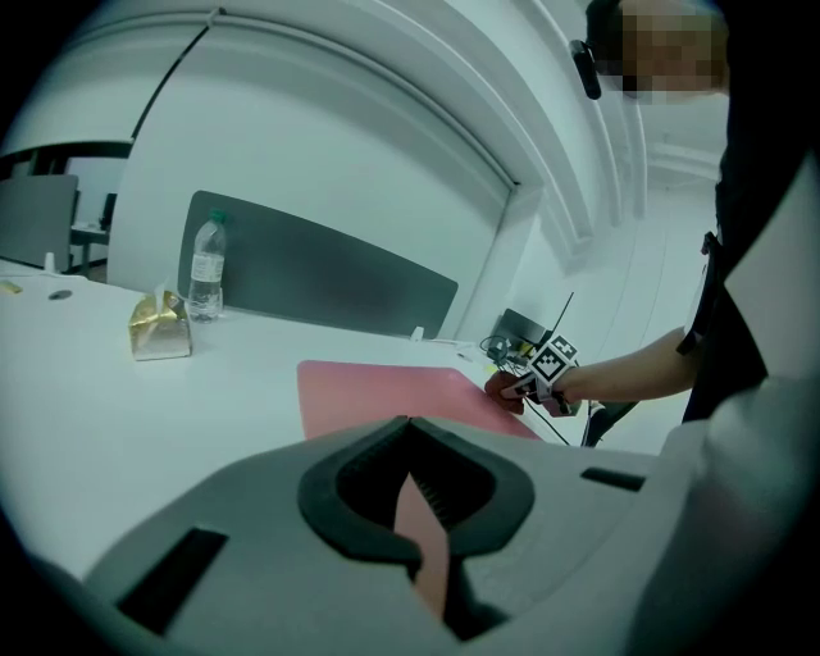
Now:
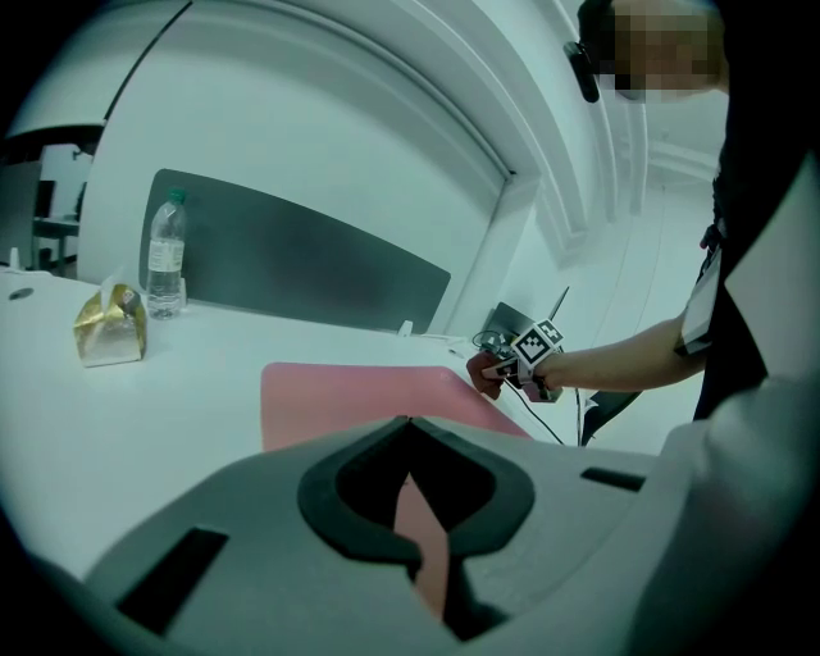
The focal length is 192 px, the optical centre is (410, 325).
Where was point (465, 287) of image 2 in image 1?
[473, 295]
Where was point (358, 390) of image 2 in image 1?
[376, 385]
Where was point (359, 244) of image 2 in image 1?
[375, 258]
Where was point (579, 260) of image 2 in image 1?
[586, 265]
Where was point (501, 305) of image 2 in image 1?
[508, 311]
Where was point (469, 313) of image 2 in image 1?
[477, 320]
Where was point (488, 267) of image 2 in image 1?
[495, 275]
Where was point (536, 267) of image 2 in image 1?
[542, 273]
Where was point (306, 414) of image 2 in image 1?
[335, 402]
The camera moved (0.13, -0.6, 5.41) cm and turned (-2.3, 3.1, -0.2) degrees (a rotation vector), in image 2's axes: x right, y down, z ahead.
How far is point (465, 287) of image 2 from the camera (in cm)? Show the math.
Match in image 1: (473, 295)
Lens distortion: small
With the camera's turn undone = (473, 295) rotated by (2.3, -3.1, 0.2) degrees = (462, 288)
Shift in x = 462 − 465 = -3 px, too small to triangulate
Estimated depth ≈ 111.5 cm
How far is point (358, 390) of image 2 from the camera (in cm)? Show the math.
Match in image 1: (376, 385)
Lens distortion: small
With the camera's turn undone = (376, 385) rotated by (2.3, -3.1, 0.2) degrees = (365, 377)
Shift in y = 377 − 390 = -13 px
Pixels from centre = 377 − 325 = 52 px
Depth = (focal length × move down − pixels from centre × move ahead) ÷ shift = (192 × (-0.6) − 52 × 5.41) ÷ (-13) = (-115.2 − 281.32) ÷ (-13) = -396.52 ÷ (-13) = 30.5 cm
